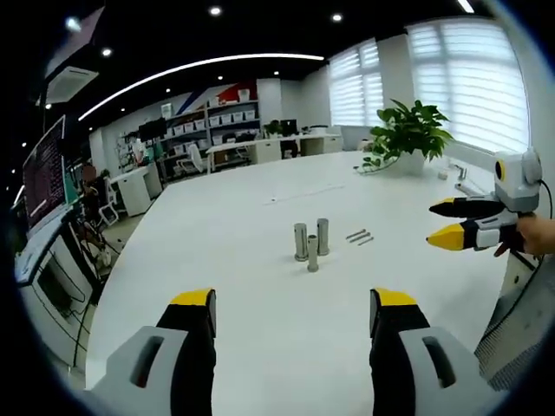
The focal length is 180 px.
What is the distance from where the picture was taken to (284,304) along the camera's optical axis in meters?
0.23

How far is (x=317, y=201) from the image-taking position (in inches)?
20.39

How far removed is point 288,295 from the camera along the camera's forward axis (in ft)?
0.79

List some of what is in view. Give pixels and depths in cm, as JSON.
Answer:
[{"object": "pins", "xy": [312, 243], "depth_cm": 26.1}]

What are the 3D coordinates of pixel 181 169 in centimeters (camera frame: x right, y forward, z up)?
(-258.1, 384.0, 100.3)

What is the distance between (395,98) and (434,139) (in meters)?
2.52

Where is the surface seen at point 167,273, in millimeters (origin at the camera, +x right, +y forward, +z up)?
(-230, 282, -120)

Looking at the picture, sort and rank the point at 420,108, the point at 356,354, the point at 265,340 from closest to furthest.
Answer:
the point at 356,354 → the point at 265,340 → the point at 420,108

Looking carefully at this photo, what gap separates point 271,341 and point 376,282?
0.560ft

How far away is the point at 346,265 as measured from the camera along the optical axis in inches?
11.12

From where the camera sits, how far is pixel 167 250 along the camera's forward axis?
0.35 meters

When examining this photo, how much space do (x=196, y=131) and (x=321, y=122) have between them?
3655 mm

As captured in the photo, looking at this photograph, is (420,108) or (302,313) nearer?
(302,313)

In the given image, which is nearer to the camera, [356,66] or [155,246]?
[155,246]

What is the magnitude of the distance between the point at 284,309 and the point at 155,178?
409.7 cm

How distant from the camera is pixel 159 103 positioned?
3879 millimetres

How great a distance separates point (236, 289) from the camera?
0.26 m

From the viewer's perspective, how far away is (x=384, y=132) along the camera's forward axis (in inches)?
27.06
